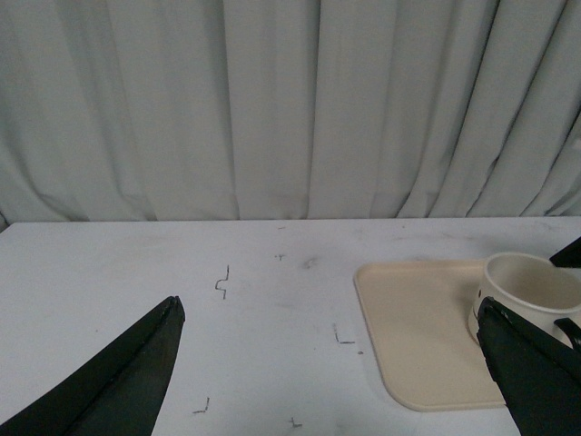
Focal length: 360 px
Give me the depth of the plate seen at 418,318. (in centimeters) Number only.
43.4
I need to know if the mug seen at 530,287 is closer than 60 centimetres to the camera. Write 1 for yes and 0 for no.
1
If I'm looking through this camera, how far away is the surface at 504,167, in centimeters? Number only.
56.4
How far off is the surface at 369,266 from whoever took this picture, in centimeters? Number only.
51.0
Camera-to-surface at 113,322 range, in centimeters? Number only.
43.2
whats closer to the camera the surface at 246,335 or the surface at 182,247
surface at 246,335
Tell me how far it is between the surface at 113,322 and the plate seen at 418,318. (in centimeters) Number only.
36.5
